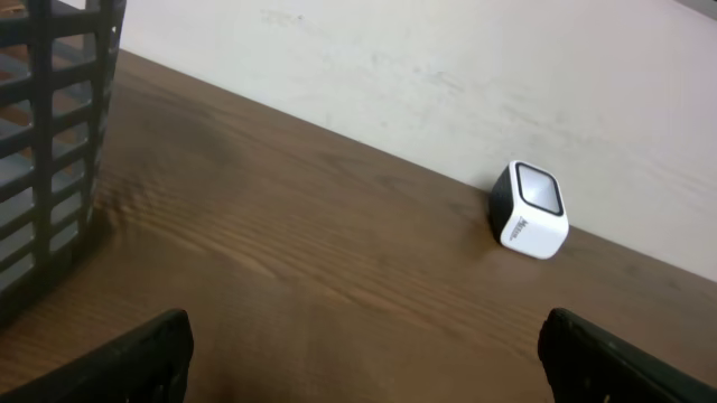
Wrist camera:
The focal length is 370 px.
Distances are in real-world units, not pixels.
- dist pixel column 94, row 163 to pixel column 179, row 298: 111mm
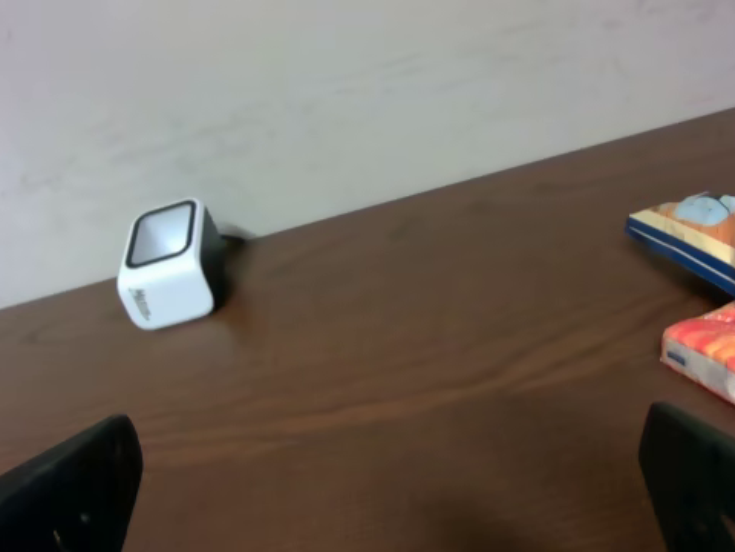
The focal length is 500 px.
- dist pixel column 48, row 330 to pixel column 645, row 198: 658mm
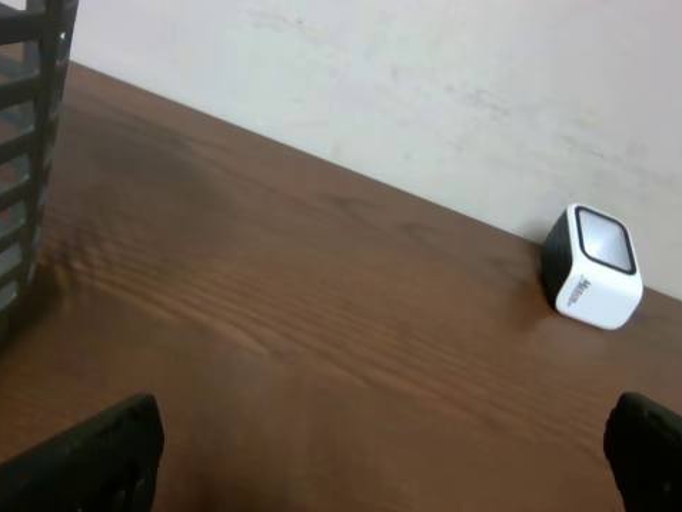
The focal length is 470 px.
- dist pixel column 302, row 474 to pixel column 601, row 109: 515mm
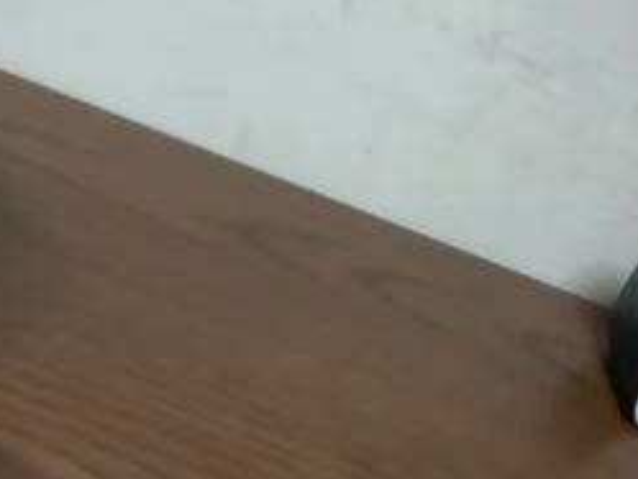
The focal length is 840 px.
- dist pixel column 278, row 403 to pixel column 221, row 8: 298mm
